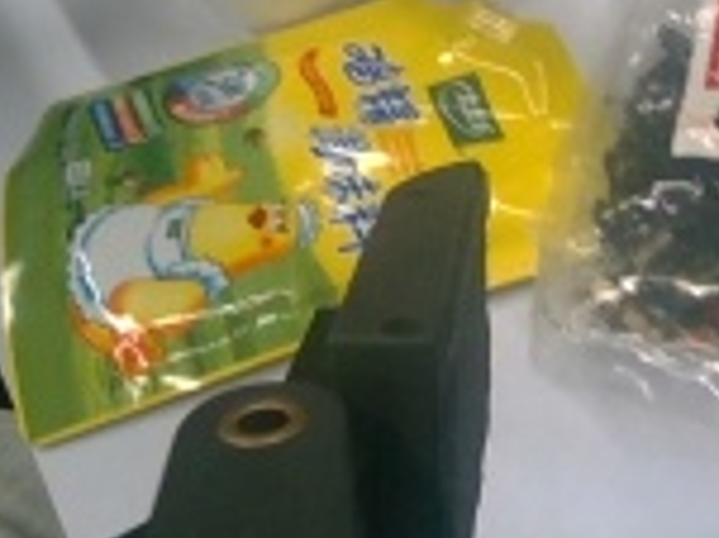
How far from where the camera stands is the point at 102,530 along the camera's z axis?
30.8 centimetres

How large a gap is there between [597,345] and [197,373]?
0.118m

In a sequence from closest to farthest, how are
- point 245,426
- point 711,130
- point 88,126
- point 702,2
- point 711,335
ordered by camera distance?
point 245,426
point 711,335
point 711,130
point 702,2
point 88,126

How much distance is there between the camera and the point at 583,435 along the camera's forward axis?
286mm

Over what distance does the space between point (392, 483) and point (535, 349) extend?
0.239m

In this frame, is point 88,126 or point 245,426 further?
point 88,126

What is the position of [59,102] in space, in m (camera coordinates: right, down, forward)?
(-0.112, -0.065, 0.418)

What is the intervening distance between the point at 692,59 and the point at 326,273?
13.9cm

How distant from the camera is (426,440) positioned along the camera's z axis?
7.3cm

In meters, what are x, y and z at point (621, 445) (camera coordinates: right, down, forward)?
(0.072, 0.049, 0.282)

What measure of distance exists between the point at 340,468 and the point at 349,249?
263 millimetres

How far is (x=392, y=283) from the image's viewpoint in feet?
0.263

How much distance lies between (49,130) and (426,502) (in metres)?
0.349

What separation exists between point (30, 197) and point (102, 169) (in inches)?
0.98

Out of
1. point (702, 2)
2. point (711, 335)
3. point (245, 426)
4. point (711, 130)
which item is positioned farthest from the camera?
point (702, 2)

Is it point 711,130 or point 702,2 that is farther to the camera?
point 702,2

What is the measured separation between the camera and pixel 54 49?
0.459 m

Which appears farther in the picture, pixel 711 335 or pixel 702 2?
pixel 702 2

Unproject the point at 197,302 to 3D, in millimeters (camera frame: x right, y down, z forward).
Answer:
(-47, 9, 329)

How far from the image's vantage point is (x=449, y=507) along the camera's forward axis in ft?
0.245

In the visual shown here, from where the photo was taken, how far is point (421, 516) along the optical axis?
75 millimetres

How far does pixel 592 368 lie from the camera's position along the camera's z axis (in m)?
0.299

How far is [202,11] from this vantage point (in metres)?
0.454
